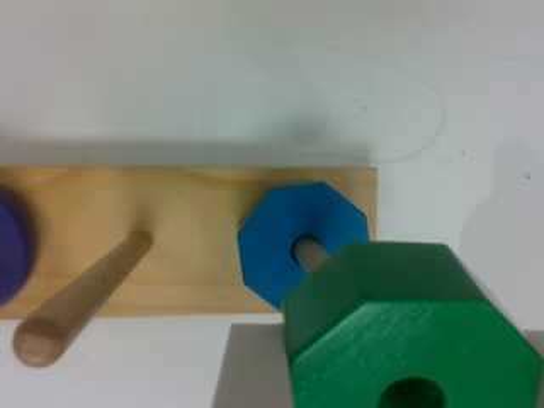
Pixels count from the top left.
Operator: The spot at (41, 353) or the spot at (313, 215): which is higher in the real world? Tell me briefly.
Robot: It's the spot at (41, 353).
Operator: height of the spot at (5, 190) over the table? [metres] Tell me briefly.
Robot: Its height is 0.018 m.
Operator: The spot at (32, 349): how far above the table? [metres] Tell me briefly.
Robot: It's 0.180 m up.
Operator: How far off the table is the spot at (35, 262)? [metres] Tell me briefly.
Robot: Its height is 0.016 m.
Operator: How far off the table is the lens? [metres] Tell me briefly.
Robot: The camera is at 0.314 m.
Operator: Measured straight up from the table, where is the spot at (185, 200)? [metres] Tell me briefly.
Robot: It's 0.016 m up.
